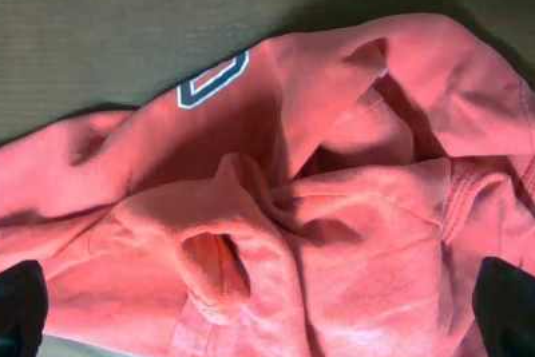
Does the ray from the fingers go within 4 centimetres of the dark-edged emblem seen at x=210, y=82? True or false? true
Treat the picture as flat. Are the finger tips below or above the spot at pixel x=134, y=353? above
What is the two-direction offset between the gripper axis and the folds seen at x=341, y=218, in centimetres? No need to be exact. right: 4 centimetres; down: 4 centimetres
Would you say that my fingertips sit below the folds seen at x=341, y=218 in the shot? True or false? true
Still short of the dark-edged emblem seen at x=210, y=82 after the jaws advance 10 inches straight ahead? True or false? false
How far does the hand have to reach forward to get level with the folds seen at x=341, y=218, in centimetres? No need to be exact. 8 centimetres
